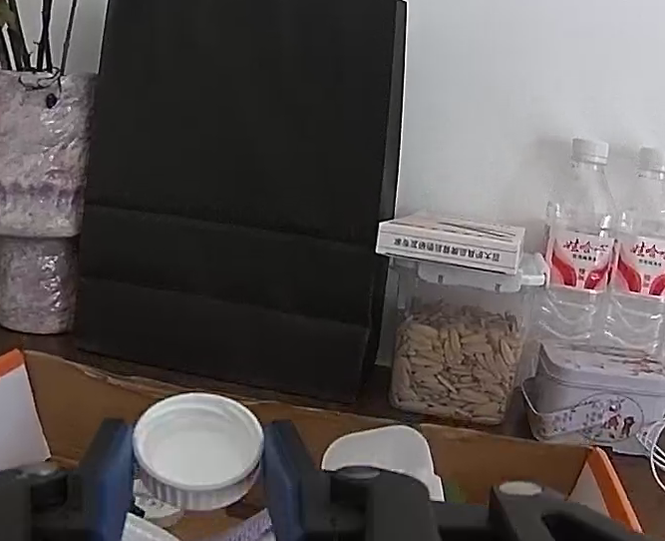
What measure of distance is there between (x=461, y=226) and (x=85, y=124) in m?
0.328

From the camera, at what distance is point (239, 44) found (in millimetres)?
566

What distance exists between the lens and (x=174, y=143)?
58.6 cm

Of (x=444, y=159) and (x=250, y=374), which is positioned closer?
(x=250, y=374)

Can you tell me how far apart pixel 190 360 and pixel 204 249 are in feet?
0.310

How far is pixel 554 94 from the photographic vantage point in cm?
62.6

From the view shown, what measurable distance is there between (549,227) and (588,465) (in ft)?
0.952

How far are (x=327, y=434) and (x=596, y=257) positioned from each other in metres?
0.326

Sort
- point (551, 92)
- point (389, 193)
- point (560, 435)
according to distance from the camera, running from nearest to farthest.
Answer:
point (560, 435), point (389, 193), point (551, 92)

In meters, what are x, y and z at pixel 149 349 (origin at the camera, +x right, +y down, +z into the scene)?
(-0.155, 0.068, 0.614)

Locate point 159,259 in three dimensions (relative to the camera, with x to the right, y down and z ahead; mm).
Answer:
(-143, -9, 603)

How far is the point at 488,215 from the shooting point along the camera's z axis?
0.658 m

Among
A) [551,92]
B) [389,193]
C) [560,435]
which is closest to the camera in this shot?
[560,435]

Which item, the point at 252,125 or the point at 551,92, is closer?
the point at 252,125

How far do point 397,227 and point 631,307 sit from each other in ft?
0.797

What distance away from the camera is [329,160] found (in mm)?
559

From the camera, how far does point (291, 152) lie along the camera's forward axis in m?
0.567

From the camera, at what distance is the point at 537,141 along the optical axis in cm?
63.7

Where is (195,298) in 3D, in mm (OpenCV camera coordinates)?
(-111, 23, 600)

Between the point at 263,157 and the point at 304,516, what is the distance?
492 mm

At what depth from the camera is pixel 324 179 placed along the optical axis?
0.563 meters

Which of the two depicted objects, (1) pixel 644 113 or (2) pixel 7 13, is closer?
(2) pixel 7 13

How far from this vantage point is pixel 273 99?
565 mm
